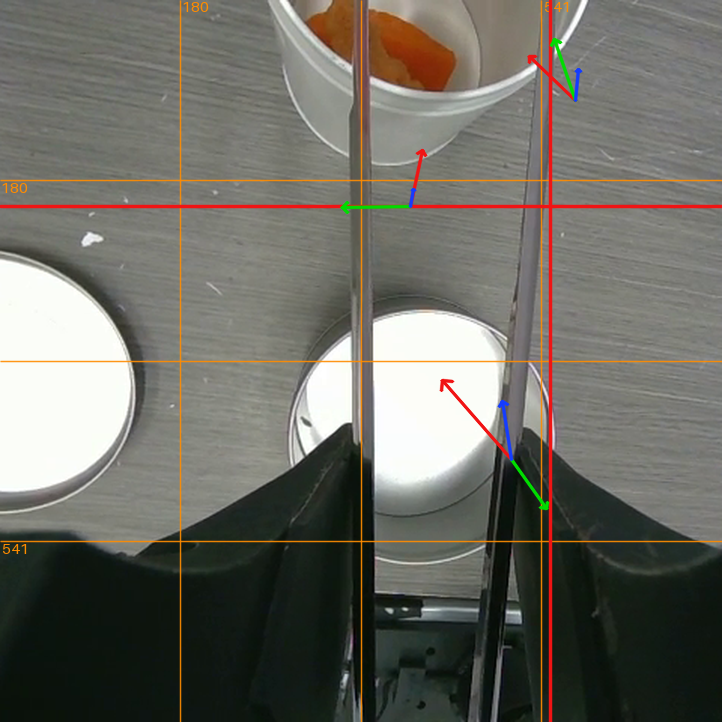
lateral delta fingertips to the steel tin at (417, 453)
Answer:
0.6 in left.
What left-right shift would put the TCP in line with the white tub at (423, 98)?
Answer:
0.2 in left.
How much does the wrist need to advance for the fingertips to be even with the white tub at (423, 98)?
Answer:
Roughly 3.8 in.
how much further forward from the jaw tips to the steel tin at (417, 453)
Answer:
Roughly 4.3 in.
